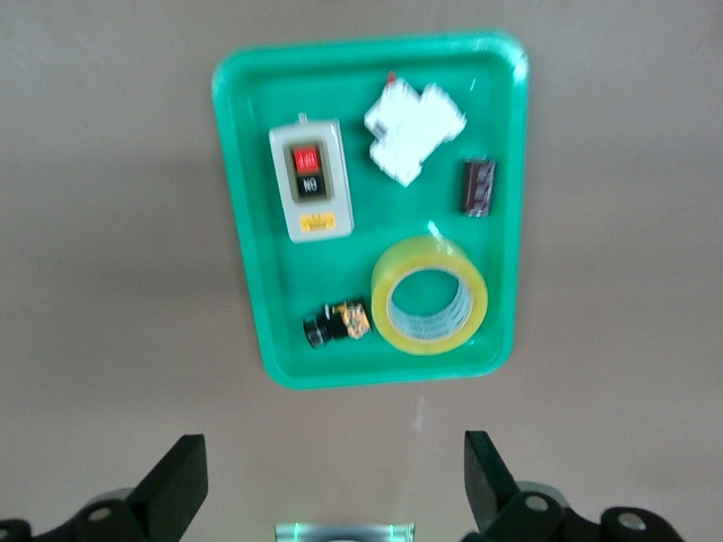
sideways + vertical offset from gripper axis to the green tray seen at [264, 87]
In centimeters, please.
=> left 7.8 cm / up 20.8 cm
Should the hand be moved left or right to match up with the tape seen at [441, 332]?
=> right
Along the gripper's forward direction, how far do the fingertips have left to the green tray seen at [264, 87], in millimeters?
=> 239 mm
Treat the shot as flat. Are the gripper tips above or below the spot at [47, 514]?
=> above
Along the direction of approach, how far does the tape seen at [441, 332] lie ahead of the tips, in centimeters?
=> 27.8 cm
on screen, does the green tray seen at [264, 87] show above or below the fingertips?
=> above
